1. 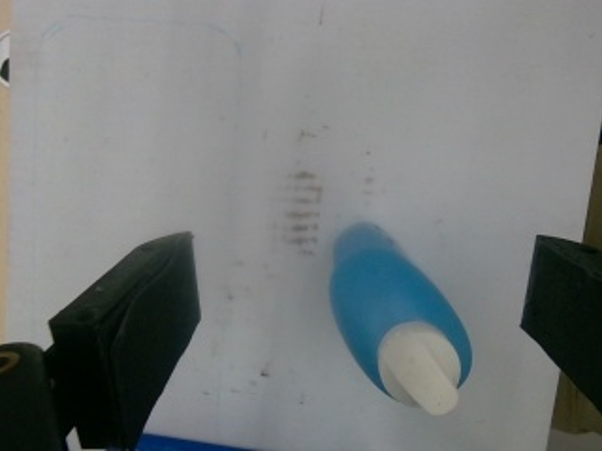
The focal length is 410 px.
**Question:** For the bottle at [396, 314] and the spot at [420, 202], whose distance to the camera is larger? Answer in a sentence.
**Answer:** Of the bottle at [396, 314] and the spot at [420, 202], the one farther from the camera is the spot at [420, 202].

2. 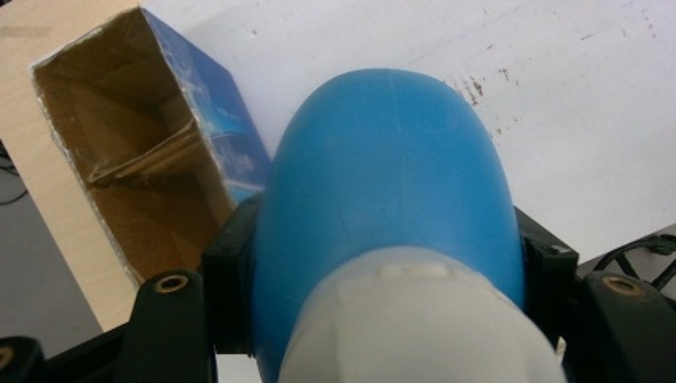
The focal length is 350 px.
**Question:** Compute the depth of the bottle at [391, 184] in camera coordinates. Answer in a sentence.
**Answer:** The distance between the lens and the bottle at [391, 184] is 3.0 inches.

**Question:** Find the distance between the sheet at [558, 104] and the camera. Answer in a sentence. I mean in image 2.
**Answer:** Seen from the camera, the sheet at [558, 104] lies at a depth of 15.5 inches.

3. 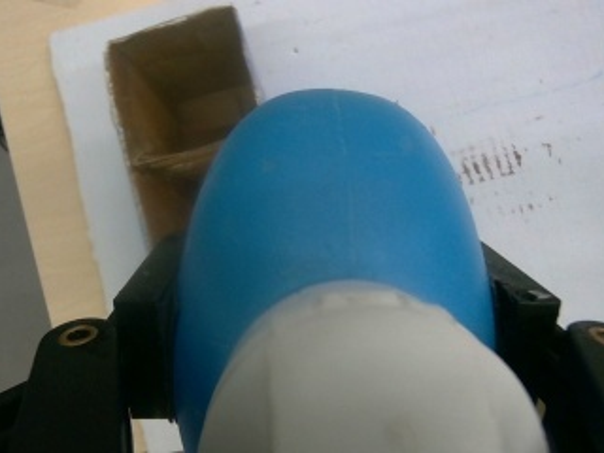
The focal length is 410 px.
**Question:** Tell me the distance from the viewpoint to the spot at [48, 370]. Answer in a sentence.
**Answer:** Looking through the camera, the spot at [48, 370] is about 2.4 inches away.

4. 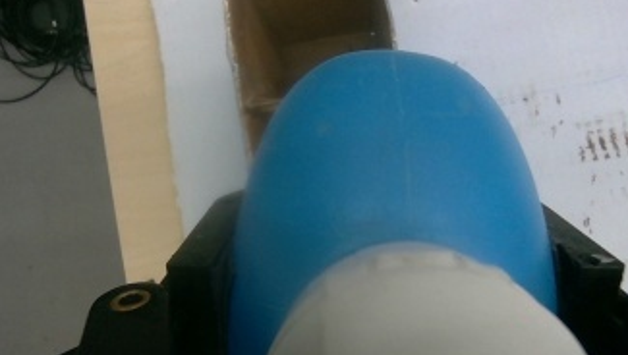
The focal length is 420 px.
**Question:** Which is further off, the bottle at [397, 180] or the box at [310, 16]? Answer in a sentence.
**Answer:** Of the bottle at [397, 180] and the box at [310, 16], the one sitting further away is the box.

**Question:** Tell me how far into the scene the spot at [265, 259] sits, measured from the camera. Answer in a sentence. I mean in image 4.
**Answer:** The z-distance from the camera to the spot at [265, 259] is 3.0 inches.

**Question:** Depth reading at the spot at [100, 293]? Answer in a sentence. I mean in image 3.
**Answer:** The camera is separated from the spot at [100, 293] by 18.7 inches.

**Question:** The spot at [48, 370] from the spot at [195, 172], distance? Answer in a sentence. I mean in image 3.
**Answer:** Between the spot at [48, 370] and the spot at [195, 172], the distance is 13.0 inches.

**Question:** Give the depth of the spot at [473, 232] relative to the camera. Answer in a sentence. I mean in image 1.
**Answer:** From the lens, the spot at [473, 232] is about 13.4 inches away.

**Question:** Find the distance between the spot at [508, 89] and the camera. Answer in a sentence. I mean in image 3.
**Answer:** The camera's distance to the spot at [508, 89] comes out to 17.9 inches.

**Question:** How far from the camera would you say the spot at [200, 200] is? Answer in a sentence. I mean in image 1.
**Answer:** The spot at [200, 200] appears at a camera distance of 14.2 inches.

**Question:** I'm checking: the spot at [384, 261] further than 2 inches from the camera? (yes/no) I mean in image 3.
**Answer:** yes

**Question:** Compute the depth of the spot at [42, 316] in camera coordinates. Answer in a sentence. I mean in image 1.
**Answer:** Along the camera's viewing axis, the spot at [42, 316] is 15.2 inches out.

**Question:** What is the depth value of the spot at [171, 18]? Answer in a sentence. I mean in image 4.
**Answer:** Seen from the camera, the spot at [171, 18] lies at a depth of 18.4 inches.

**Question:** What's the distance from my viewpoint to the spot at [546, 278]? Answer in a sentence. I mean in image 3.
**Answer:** The spot at [546, 278] has a depth from the camera of 18.1 inches.

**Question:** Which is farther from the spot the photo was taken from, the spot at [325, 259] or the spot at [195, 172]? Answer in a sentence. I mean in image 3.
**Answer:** Ranking the spot at [325, 259] and the spot at [195, 172] by depth, the farther comes out as the spot at [195, 172].

